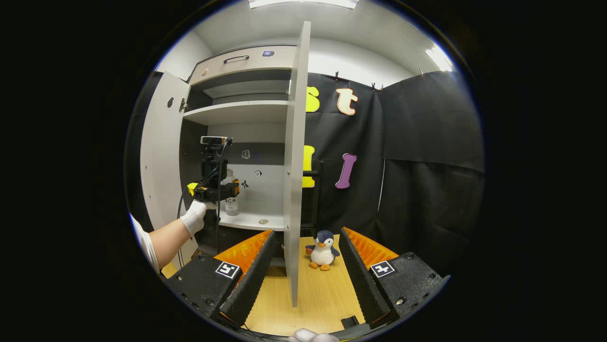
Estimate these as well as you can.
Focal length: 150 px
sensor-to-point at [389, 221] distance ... 40.3 in
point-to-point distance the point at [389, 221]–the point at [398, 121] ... 37.6 in
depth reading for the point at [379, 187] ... 45.0 in
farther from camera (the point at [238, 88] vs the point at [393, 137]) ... the point at [393, 137]
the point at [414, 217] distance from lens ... 30.5 in
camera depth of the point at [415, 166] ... 30.7 in
